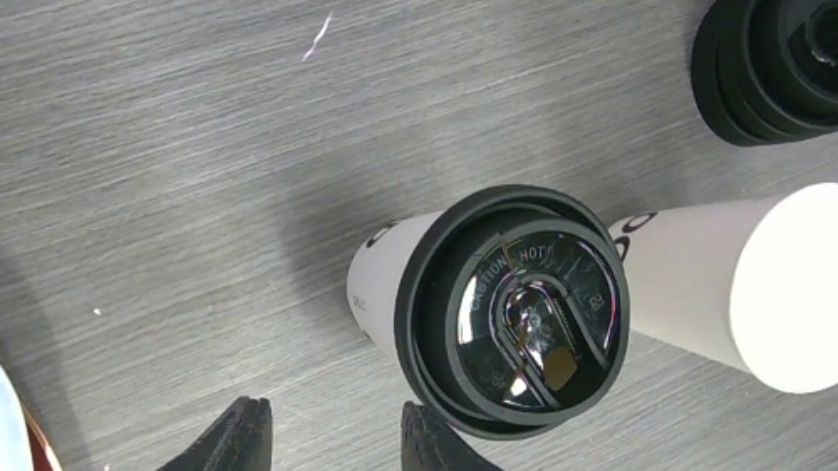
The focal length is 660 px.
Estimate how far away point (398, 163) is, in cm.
32.1
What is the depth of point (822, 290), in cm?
26.5
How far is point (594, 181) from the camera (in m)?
0.354
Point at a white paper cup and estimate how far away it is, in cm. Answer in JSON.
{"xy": [766, 285], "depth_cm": 25.8}
